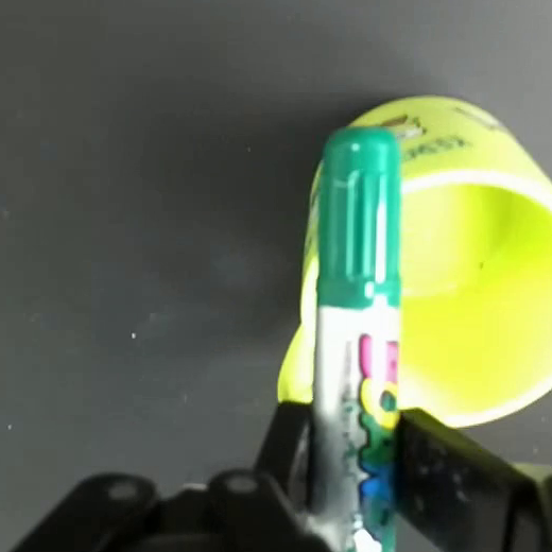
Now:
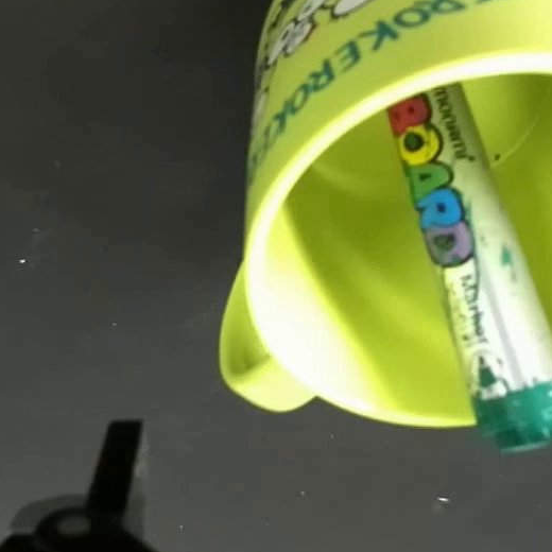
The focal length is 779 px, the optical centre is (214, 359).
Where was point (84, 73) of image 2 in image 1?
[227, 214]
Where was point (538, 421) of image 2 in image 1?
moved
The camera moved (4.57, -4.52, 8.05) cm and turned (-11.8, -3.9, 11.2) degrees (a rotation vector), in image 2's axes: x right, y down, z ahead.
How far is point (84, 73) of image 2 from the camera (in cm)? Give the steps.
In image 1: (227, 214)
Lens distortion: small
Corrected for the turn = (227, 214) rotated by (11.8, 3.9, -11.2) degrees = (236, 34)
Disparity in x = 236 - 84 = 152 px
Pixels from centre = 236 - 214 = 22 px
Depth = (focal length * move right - pixels from centre * move ahead) / disparity = (779 * 4.57 - 22 * 8.05) / 152 = (3560.03 - 177.1) / 152 = 3382.93 / 152 = 22.3 cm
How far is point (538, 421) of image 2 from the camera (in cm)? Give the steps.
In image 1: it moved, so can't triangulate
Depth by eye: about 15.0 cm
